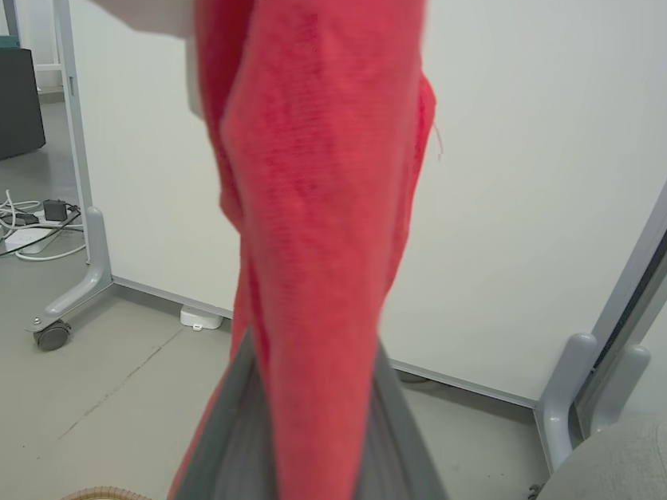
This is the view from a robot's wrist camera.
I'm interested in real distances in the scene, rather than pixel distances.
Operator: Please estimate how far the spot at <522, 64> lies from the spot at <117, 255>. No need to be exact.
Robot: Approx. 846 millimetres
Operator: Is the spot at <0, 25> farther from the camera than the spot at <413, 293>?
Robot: Yes
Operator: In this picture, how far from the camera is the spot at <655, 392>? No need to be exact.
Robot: Approx. 650 millimetres
